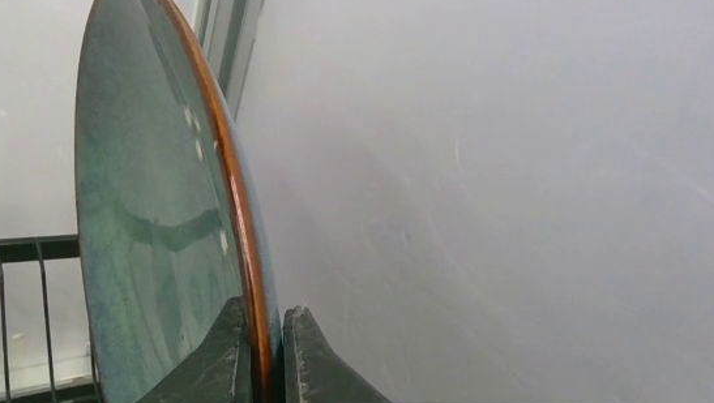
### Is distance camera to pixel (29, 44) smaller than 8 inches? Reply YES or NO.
NO

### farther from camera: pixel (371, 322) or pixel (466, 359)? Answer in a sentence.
My answer is pixel (371, 322).

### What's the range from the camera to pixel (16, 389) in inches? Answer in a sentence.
It's 17.4 inches away.

